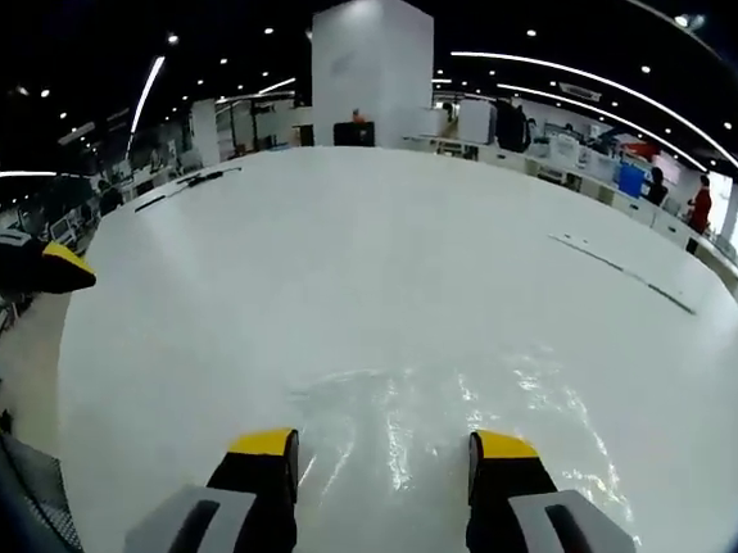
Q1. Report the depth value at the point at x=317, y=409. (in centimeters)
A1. I'd estimate 13.3 cm.

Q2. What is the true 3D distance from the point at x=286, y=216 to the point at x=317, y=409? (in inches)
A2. 12.3 in

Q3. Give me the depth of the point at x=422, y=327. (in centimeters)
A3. 18.5 cm.

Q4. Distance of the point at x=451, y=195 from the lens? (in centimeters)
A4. Somewhere near 46.8 cm.

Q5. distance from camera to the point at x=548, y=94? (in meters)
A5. 4.064 m from the camera.

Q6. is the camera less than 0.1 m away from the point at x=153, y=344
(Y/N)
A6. N

